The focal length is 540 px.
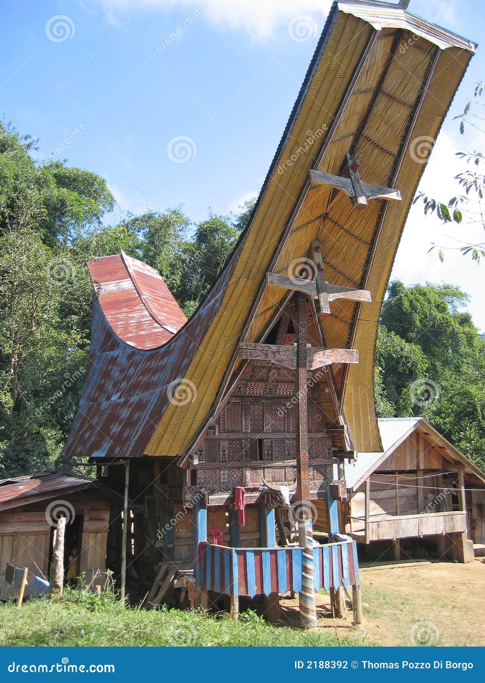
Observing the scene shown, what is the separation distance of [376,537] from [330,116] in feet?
36.1

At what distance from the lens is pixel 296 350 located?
30.8 feet

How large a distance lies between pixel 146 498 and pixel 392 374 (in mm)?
21067

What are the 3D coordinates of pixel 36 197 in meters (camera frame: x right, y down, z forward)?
(-8.34, -5.85, 22.02)

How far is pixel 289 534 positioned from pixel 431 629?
5.52 meters

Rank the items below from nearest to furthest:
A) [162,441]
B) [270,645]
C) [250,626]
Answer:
[270,645] → [250,626] → [162,441]

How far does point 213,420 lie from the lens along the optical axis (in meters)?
9.70

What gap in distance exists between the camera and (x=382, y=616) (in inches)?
409

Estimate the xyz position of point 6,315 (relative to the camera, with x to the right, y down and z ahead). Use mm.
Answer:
(-7254, -813, 16688)

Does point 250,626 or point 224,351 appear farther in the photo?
point 224,351

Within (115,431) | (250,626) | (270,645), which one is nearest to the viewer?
(270,645)

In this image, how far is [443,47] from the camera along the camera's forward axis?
767cm

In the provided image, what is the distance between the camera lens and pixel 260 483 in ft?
34.4

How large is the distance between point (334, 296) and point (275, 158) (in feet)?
8.66

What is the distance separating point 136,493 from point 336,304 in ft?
20.5

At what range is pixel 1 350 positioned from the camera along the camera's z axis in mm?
17516

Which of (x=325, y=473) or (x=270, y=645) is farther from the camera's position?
(x=325, y=473)

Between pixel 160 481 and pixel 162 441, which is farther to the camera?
pixel 160 481

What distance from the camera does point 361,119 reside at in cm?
868

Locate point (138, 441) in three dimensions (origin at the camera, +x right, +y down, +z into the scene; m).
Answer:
(-1.86, 1.79, 9.76)

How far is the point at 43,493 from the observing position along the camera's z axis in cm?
1016

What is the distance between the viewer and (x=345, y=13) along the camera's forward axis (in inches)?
270

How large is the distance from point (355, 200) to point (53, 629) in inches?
285
